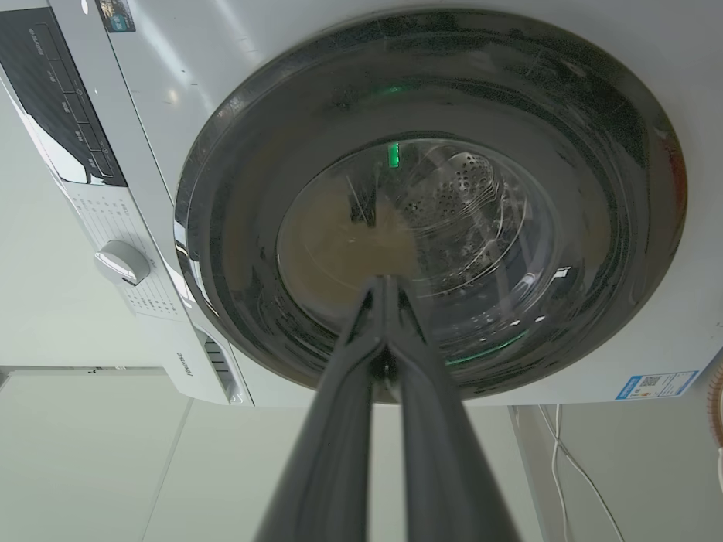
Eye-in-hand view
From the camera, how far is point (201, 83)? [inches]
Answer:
Somewhere near 12.4 in.
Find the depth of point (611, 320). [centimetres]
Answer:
Roughly 42.1 cm from the viewpoint.
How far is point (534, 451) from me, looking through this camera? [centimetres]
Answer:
123.8 cm from the camera.
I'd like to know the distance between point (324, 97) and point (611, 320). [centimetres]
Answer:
Around 38.9 cm.
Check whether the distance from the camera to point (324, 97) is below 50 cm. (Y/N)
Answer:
Y
